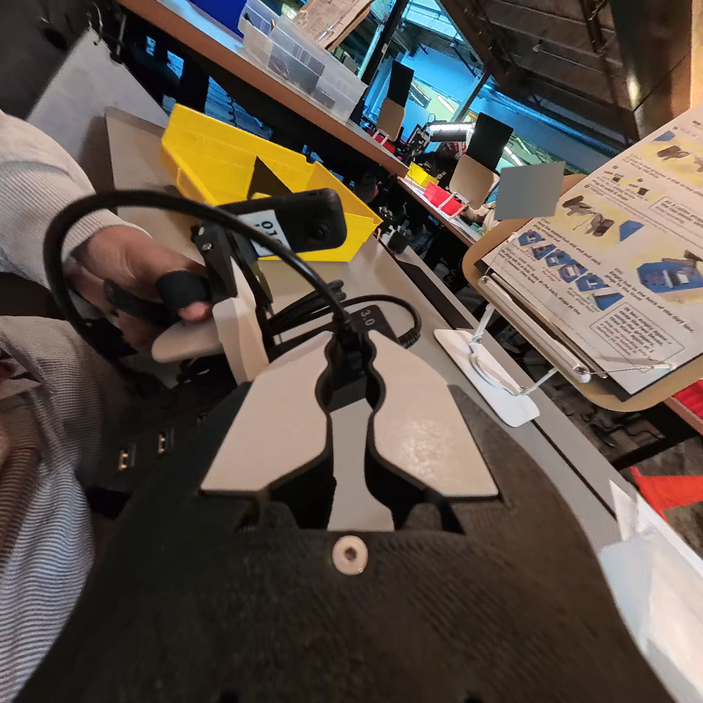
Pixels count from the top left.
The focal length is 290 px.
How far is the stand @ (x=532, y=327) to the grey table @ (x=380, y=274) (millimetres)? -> 333 millimetres
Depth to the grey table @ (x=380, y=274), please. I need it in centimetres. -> It's roughly 66 centimetres from the lens.
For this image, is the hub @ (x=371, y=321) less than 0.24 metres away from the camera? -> yep
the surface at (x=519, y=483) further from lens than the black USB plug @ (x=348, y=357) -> nope
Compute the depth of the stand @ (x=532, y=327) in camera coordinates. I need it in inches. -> Its depth is about 17 inches.
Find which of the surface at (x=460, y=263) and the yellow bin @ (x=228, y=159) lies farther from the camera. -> I'd go with the surface at (x=460, y=263).
